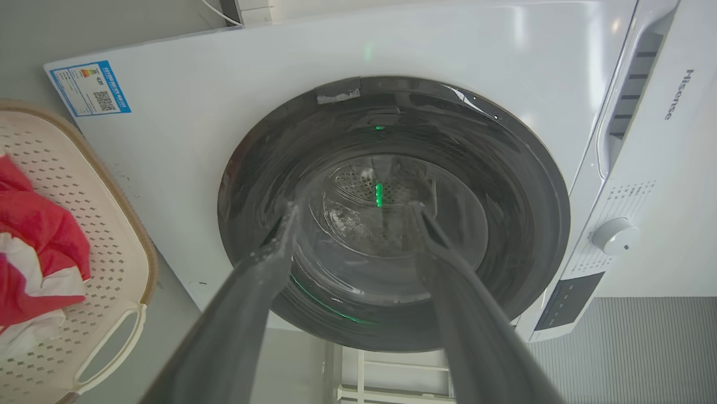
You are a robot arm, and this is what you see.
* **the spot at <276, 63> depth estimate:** 31.6cm
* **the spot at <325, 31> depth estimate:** 29.0cm
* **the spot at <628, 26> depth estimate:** 25.9cm
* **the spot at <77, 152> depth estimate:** 31.9cm
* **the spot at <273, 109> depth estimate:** 34.6cm
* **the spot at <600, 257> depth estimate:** 43.9cm
